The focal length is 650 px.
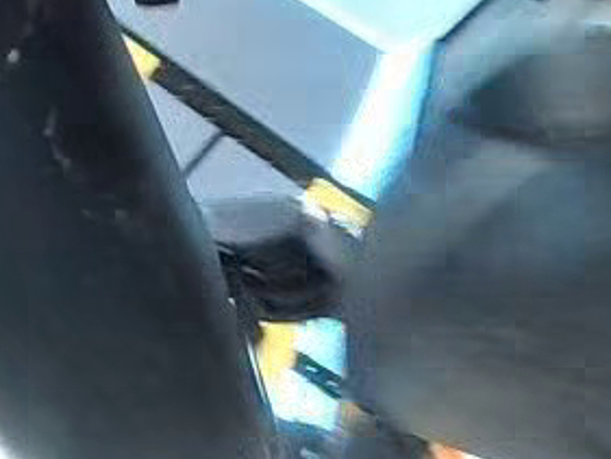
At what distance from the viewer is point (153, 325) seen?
0.08 metres

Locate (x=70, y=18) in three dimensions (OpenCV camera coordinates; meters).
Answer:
(-0.022, -0.020, 0.057)

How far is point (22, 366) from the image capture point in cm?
7.4

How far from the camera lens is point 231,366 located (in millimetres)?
97

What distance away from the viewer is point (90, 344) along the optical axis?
0.08 m

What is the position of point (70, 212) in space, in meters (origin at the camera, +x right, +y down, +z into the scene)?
(-0.024, -0.002, 0.064)

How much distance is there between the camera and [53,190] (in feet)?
0.20

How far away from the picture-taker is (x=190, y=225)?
0.08 m

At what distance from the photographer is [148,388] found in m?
0.09

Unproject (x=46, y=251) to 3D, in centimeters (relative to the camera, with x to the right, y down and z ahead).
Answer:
(-2.7, 0.2, 6.5)

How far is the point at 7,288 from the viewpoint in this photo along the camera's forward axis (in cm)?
6.6

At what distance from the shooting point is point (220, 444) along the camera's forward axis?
0.10 metres
